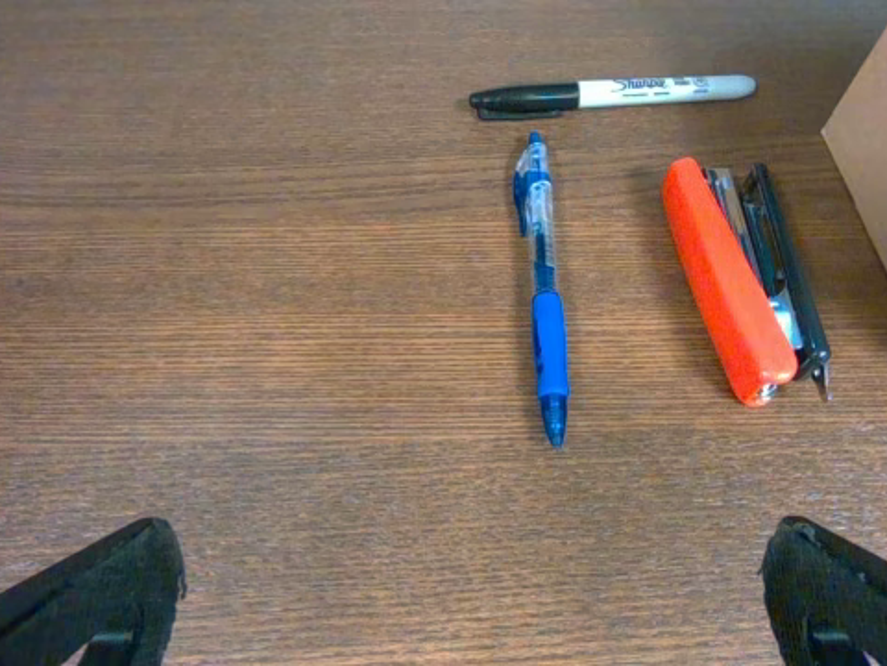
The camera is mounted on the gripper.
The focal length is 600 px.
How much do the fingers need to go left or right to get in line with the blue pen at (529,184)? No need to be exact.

Right: 2 centimetres

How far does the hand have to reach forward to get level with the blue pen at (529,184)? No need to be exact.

18 centimetres

